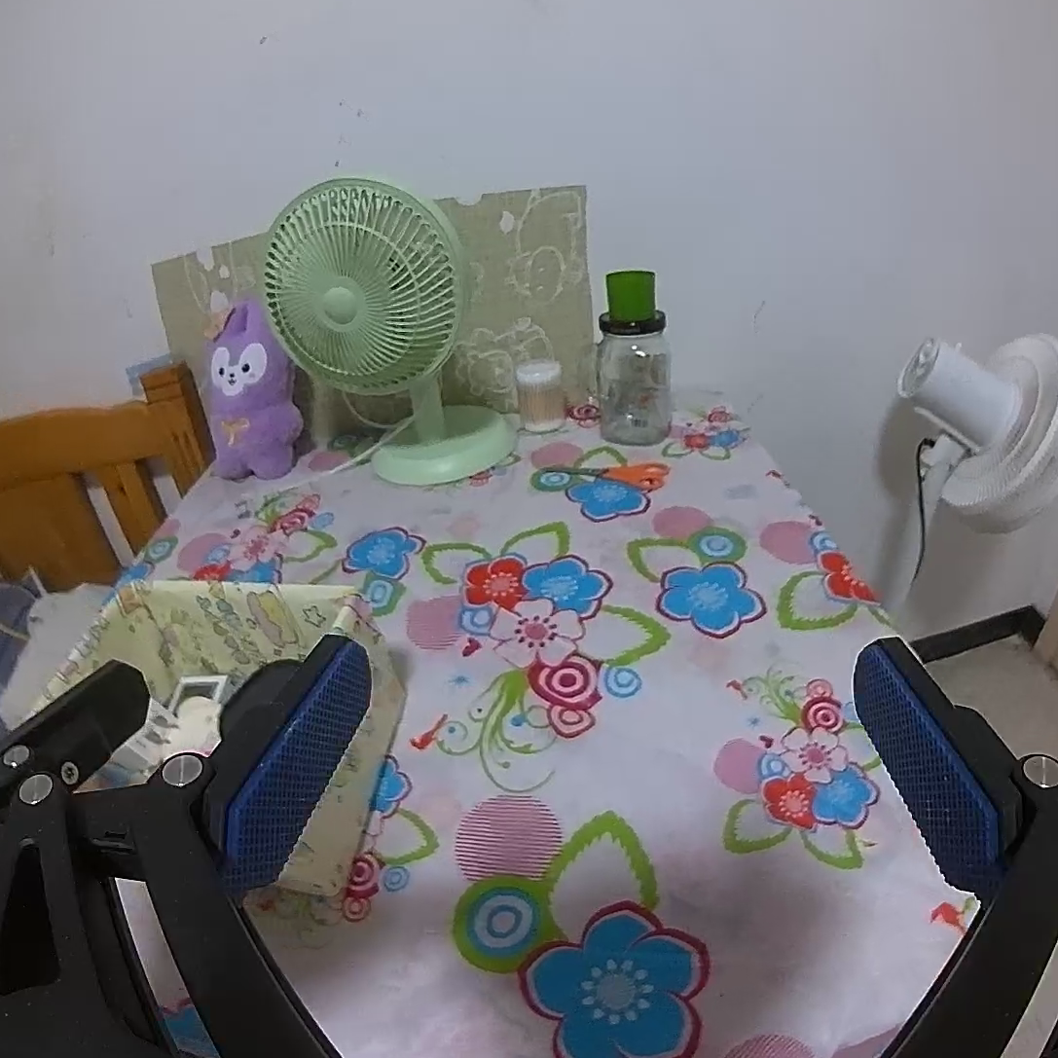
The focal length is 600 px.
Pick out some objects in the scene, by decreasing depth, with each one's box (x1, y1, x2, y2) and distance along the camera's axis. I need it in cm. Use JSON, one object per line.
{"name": "white plastic object", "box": [514, 360, 565, 433], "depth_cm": 70.7}
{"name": "white plastic object", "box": [897, 338, 1020, 453], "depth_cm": 67.2}
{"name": "glass jar", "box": [597, 311, 673, 446], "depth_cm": 63.7}
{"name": "purple plush toy", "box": [209, 299, 303, 479], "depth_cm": 63.5}
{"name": "orange scissors", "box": [545, 462, 670, 493], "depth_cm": 61.7}
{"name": "green desk fan", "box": [263, 178, 515, 486], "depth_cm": 48.0}
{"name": "white plastic object", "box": [167, 675, 230, 716], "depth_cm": 33.1}
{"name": "white plastic object", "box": [162, 695, 222, 762], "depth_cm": 28.3}

